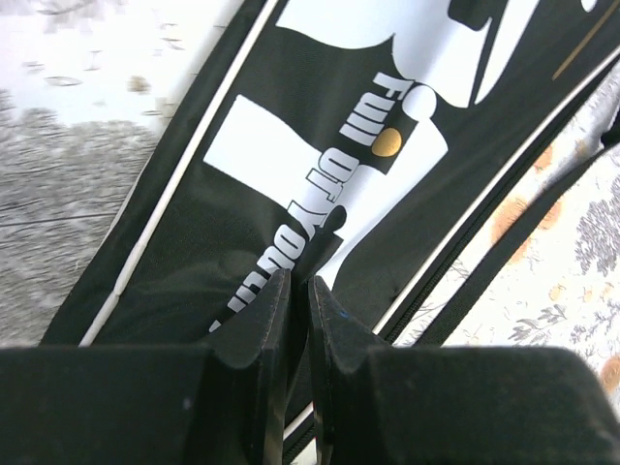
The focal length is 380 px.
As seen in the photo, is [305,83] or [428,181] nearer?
[305,83]

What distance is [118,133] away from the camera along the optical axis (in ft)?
0.453

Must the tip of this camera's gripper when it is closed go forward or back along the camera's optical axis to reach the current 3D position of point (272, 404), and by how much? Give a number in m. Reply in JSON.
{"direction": "back", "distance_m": 0.064}

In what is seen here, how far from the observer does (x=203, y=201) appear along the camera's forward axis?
0.517 feet

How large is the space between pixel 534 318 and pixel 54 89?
31.5 cm

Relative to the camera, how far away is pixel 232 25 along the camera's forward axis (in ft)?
0.482

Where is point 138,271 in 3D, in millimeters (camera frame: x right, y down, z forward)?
(-66, 14, 152)

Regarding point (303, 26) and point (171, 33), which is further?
point (303, 26)

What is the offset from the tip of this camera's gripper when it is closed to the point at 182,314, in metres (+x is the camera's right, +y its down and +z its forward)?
(-0.049, 0.015, 0.011)

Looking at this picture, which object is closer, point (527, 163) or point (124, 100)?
point (124, 100)

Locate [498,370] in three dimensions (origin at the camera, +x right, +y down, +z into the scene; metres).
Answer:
(0.017, 0.012, 0.033)

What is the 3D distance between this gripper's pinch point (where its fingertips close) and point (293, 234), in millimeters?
29

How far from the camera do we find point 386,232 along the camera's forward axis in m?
0.195

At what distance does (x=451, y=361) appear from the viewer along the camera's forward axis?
0.109 ft

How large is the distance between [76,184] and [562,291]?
32.5cm

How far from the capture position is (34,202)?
130mm

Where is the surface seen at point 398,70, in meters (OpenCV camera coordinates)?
(0.047, -0.080, 0.183)

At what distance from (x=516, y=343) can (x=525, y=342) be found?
0.011m

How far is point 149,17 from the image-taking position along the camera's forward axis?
0.448 feet

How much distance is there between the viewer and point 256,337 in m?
0.085

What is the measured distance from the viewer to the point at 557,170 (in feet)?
0.854

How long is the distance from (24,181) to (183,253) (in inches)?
2.37

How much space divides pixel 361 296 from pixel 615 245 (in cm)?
26.0

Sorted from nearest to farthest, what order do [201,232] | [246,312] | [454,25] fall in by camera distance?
[246,312], [201,232], [454,25]

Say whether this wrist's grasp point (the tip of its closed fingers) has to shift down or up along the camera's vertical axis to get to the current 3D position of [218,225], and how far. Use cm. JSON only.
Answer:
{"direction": "up", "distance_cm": 2.3}

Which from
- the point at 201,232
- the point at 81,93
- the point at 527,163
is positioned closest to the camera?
the point at 81,93

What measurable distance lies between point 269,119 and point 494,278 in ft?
0.595
